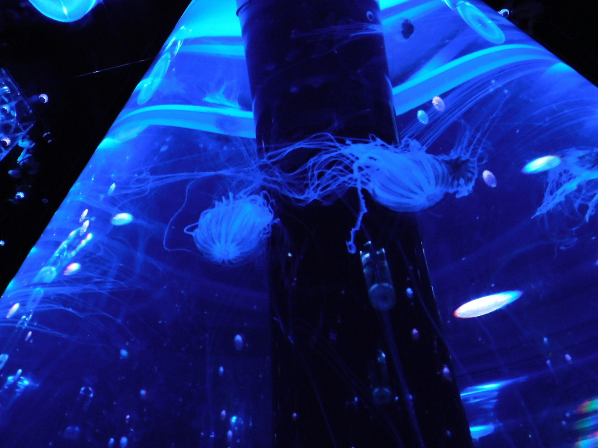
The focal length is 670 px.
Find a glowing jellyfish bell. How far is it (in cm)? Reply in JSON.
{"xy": [233, 229], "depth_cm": 96.0}
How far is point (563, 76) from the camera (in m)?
1.128
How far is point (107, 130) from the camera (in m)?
1.083
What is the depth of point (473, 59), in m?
1.118
